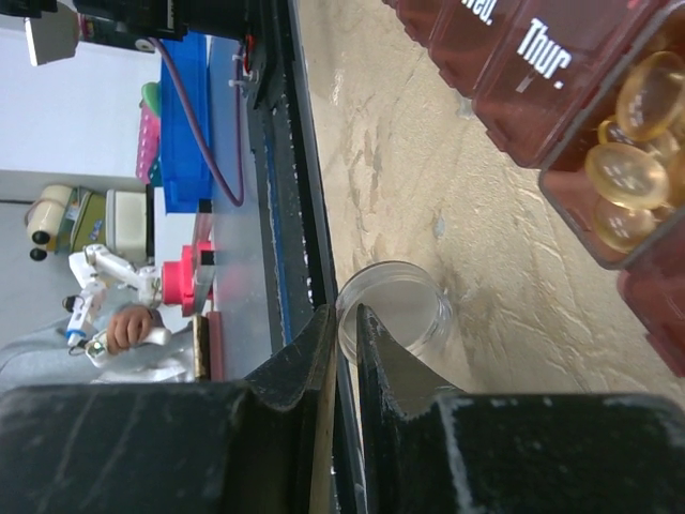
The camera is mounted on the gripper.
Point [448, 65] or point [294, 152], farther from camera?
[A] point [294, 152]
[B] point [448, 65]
A
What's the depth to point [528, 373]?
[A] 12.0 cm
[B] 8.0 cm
A
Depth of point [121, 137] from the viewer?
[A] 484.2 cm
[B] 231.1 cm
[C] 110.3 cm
B
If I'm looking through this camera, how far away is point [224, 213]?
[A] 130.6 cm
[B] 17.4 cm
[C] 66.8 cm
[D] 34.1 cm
C
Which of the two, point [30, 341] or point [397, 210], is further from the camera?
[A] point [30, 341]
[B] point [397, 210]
A
